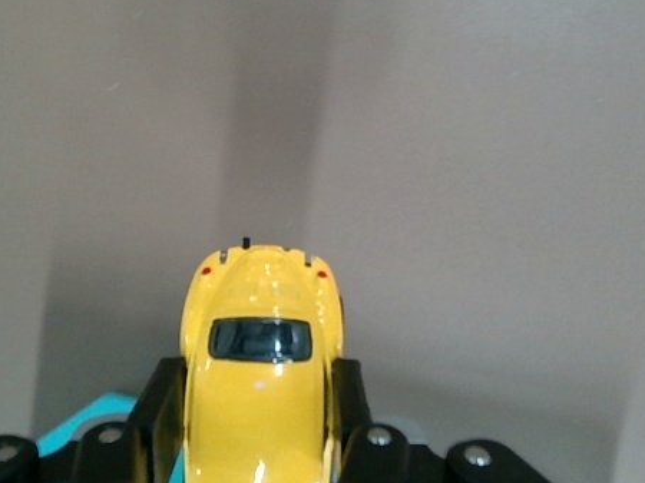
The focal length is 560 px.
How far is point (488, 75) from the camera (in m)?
0.289
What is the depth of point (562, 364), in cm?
29.9
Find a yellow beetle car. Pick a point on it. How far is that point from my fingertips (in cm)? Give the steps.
Where the fingertips would meet: at (262, 392), depth ≈ 16.4 cm
Yellow beetle car: at (261, 324), depth ≈ 14.2 cm
Ahead = object depth - fingertip depth = 14.2 - 16.4 = -2.2 cm
Right of the fingertips ≈ 0.1 cm
Down from the fingertips ≈ -2.5 cm
Straight-line distance = √(ahead² + right² + down²) = √((-2.2)² + 0.1² + (-2.5)²) = 3.3 cm
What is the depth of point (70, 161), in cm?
32.4
